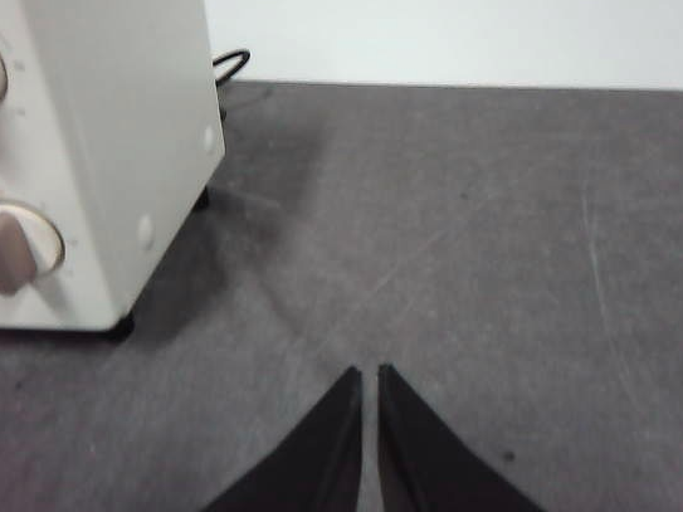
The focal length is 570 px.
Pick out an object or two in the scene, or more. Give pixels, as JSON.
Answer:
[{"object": "black cable", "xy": [229, 64]}]

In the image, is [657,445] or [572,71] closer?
[657,445]

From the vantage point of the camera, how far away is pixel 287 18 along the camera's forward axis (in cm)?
65.1

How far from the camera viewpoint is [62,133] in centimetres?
22.1

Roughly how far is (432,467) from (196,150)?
0.321m

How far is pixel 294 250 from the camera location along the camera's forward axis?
380mm

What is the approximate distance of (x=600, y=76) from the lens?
2.152ft

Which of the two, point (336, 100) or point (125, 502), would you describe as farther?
point (336, 100)

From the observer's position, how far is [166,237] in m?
0.325

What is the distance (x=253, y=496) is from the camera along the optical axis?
7.5cm

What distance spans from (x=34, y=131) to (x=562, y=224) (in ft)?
1.097

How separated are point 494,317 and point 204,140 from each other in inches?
8.69

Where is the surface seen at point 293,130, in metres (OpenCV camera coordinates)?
(-0.047, -0.124, 0.557)

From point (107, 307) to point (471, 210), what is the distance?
0.264 meters

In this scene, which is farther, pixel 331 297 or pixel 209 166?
pixel 209 166

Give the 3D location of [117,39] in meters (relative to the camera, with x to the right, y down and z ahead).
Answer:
(-0.099, -0.096, 0.256)

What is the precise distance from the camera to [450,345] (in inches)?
11.88

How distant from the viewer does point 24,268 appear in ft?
0.801
